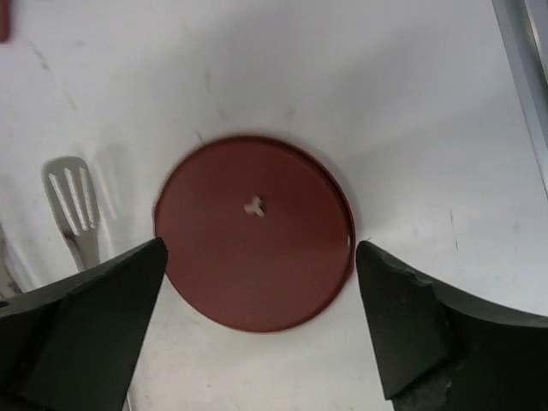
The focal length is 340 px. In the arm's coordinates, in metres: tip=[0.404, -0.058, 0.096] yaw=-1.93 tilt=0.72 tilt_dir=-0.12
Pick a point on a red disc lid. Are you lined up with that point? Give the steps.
Red disc lid: at (253, 218)
Spot straight below the gripper: (287, 215)
Error right in the picture ≈ -0.022 m
Error up in the picture ≈ -0.004 m
Picture right, in the arm's axes = (cos(yaw), sin(yaw)) = (cos(-1.93), sin(-1.93)) = (-0.352, -0.936)
Picture up, in the arm's axes = (-sin(yaw), cos(yaw)) = (0.936, -0.352)
Move = error right × picture right + error up × picture up = -0.022 × (-0.352, -0.936) + (-0.004) × (0.936, -0.352) = (0.004, 0.022) m
New position = tip + move = (0.404, -0.058) + (0.004, 0.022) = (0.408, -0.036) m
Distance to move = √(0.004² + 0.022²) = 0.022 m
Lined up (within 0.02 m)? 0.022 ≥ 0.02, so no
